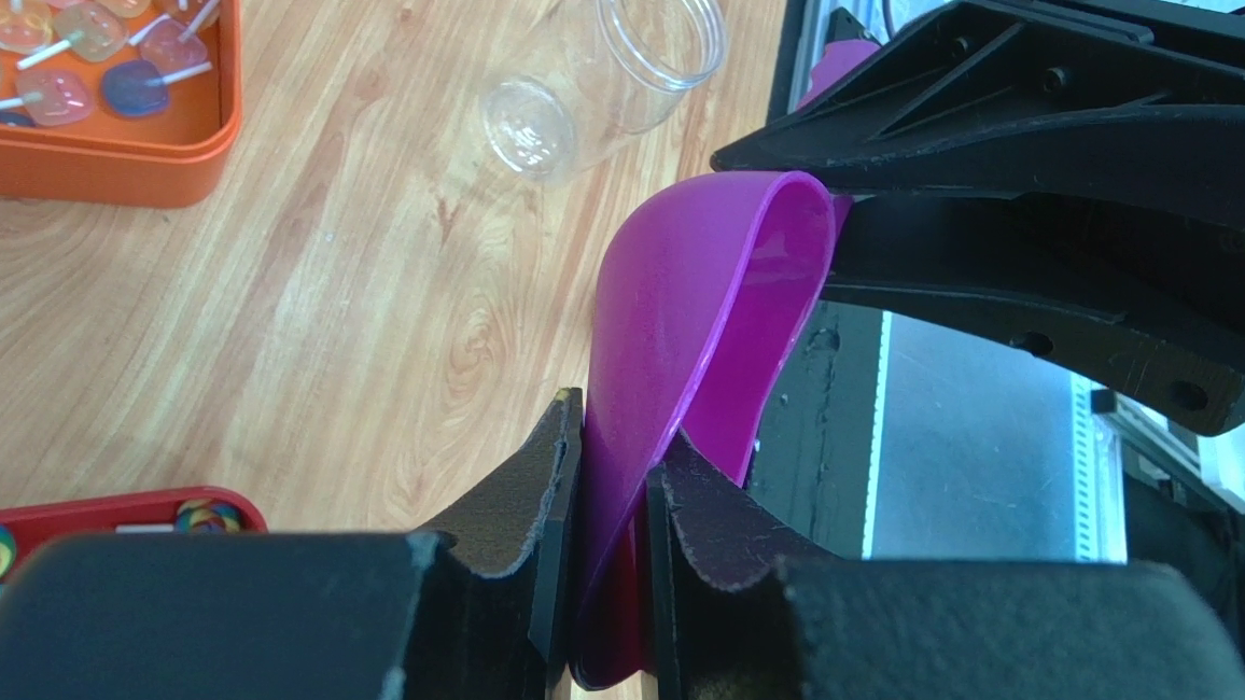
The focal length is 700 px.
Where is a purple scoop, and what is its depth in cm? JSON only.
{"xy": [717, 255], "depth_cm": 11.6}
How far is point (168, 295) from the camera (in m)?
0.282
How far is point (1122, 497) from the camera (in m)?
0.791
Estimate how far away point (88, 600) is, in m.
0.032
